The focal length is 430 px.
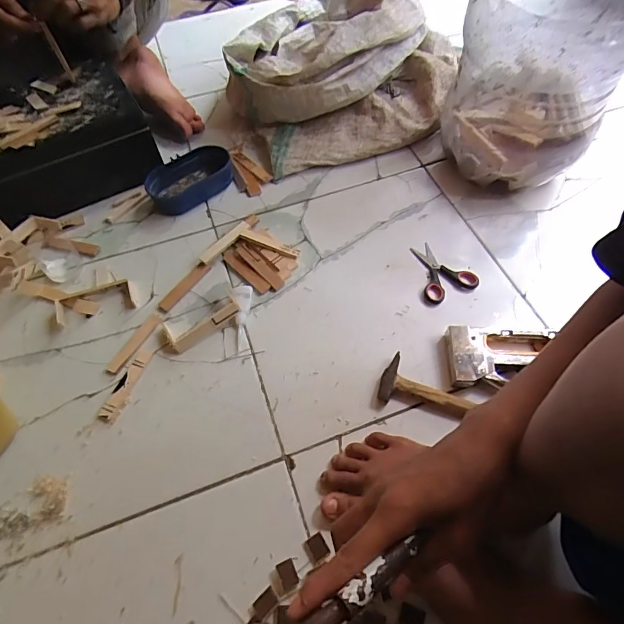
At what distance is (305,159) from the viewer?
0.771m

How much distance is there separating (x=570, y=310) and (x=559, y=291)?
0.114 ft

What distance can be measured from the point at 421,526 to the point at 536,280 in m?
0.532

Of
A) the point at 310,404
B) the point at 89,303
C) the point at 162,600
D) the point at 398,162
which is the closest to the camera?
the point at 162,600

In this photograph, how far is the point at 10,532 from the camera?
49.8 cm

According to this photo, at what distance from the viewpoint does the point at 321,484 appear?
19.81 inches

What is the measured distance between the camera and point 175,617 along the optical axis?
0.454m

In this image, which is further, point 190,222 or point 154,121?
point 154,121

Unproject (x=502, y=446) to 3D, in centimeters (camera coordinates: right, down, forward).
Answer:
(13.6, 9.5, 30.6)

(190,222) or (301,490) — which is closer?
(301,490)

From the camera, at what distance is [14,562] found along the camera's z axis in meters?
0.483

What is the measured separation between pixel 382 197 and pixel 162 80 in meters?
0.503

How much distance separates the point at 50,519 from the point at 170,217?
46.2 centimetres

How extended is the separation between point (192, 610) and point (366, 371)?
32.0cm

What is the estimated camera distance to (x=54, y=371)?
1.992 ft

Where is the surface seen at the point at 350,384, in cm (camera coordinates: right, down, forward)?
(5.1, 9.5, 57.1)

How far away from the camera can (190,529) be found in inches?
19.38

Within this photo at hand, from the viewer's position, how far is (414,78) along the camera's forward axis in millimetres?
807

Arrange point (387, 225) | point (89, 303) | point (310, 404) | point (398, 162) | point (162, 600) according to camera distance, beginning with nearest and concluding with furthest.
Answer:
point (162, 600) < point (310, 404) < point (89, 303) < point (387, 225) < point (398, 162)

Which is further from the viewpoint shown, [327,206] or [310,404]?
[327,206]

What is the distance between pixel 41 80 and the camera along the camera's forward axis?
0.717 meters

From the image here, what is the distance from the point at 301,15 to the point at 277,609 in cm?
104.8

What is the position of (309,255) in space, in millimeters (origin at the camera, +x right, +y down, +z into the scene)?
(-4, -93, 684)
